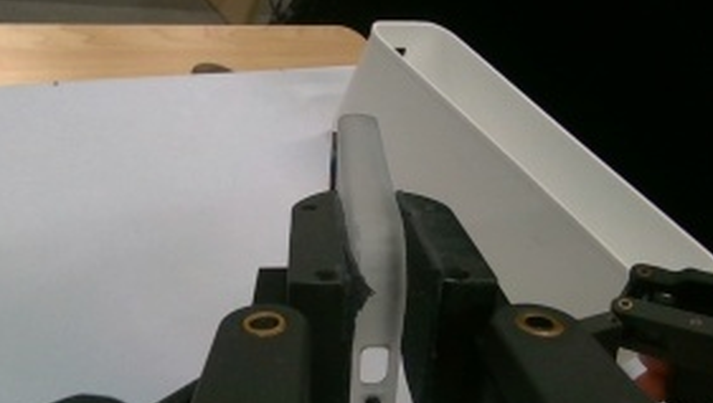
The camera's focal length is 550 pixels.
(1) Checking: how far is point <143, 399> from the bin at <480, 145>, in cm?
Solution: about 25 centimeters
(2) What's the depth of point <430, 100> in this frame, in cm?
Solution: about 38 centimeters
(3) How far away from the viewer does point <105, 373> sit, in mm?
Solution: about 235 millimeters
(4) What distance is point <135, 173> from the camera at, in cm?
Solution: about 33 centimeters
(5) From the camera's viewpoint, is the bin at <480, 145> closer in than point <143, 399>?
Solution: nope
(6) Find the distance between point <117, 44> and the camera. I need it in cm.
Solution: about 46 centimeters
